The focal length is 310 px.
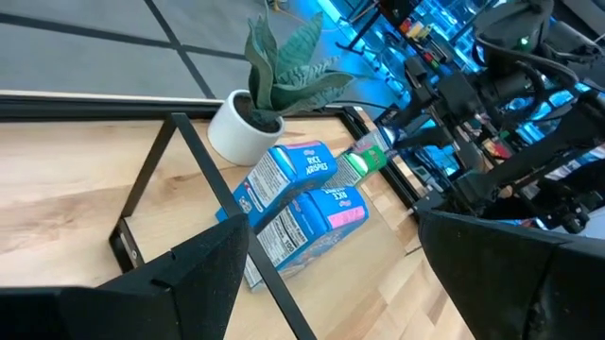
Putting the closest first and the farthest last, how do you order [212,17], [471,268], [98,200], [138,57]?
[471,268] → [98,200] → [138,57] → [212,17]

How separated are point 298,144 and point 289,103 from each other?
0.418ft

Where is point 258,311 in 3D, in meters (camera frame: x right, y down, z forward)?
(-0.046, 0.136, 0.300)

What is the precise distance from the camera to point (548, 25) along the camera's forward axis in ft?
1.236

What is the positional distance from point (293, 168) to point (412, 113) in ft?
0.857

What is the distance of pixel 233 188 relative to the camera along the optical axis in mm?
444

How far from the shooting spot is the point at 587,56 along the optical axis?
0.381 meters

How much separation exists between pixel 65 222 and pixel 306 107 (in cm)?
28.7

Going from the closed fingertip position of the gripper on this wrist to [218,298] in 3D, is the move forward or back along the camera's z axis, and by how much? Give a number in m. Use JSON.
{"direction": "back", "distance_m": 0.030}

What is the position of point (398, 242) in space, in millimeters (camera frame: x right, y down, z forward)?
(164, 122, 540)

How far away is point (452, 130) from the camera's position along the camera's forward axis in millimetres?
422

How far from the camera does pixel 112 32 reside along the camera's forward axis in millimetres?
1817

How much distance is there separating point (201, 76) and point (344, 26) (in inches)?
111.42

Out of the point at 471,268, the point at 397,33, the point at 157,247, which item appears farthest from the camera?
the point at 397,33

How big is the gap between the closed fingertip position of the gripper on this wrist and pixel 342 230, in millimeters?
173

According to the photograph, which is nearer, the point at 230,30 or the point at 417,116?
the point at 417,116

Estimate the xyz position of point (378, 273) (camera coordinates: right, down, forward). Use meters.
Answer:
(0.109, 0.149, 0.454)

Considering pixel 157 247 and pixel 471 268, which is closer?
pixel 471 268

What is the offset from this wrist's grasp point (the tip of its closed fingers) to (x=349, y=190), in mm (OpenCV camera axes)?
(32, -2, 183)

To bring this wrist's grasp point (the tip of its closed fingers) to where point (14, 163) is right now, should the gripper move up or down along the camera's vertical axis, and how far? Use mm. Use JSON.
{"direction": "up", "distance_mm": 28}

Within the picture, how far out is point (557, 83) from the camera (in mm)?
399

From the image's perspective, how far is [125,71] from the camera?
1685 mm

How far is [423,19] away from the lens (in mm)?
3957

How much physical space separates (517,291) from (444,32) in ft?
15.219

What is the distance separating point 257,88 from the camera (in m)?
0.412

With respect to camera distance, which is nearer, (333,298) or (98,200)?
(98,200)

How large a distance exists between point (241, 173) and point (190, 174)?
104 millimetres
